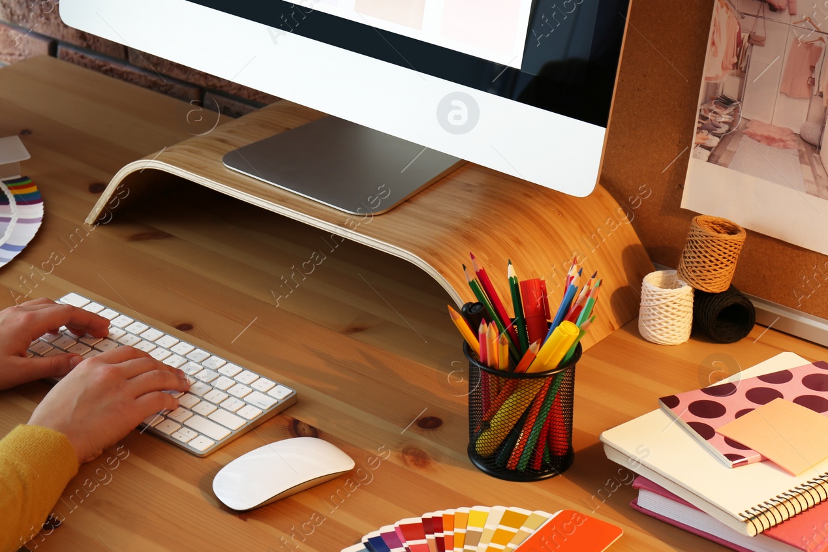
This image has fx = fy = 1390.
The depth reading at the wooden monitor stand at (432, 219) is 1.215 m.
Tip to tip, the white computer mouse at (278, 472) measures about 0.103 m.
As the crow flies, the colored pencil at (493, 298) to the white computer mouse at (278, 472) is 0.210 m.
